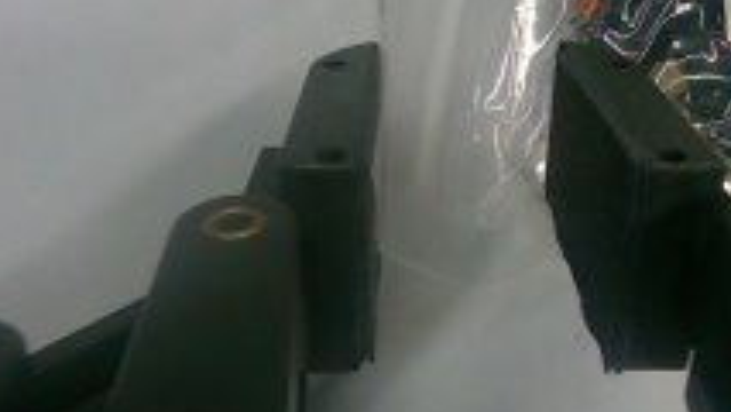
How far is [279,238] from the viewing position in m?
0.072

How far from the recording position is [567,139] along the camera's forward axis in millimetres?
96

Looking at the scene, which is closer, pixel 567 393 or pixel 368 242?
pixel 368 242

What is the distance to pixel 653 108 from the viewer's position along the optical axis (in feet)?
0.278

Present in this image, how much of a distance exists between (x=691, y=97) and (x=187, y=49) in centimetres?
8.0

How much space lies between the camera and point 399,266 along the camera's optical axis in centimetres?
10.5

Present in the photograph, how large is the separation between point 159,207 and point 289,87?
27mm

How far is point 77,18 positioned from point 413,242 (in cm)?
5.8

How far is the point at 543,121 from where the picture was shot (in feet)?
0.366

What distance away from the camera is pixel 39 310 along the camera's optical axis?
9.5 cm

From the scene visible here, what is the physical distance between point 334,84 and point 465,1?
1.47 inches

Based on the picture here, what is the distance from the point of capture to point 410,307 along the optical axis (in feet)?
0.355

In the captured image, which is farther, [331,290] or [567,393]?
[567,393]

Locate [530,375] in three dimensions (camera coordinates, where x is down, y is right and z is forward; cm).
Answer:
(2.4, 2.4, 10.9)

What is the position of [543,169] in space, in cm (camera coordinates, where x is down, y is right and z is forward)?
(-0.5, 2.6, 10.8)

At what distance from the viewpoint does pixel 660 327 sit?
0.081 meters

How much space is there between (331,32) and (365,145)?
4.5 cm

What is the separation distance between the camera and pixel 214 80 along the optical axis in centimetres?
11.1

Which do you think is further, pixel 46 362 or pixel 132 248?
pixel 132 248

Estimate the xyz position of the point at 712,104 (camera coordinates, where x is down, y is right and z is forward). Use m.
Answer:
(-0.016, 0.057, 0.117)

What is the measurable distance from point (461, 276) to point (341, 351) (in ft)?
0.099
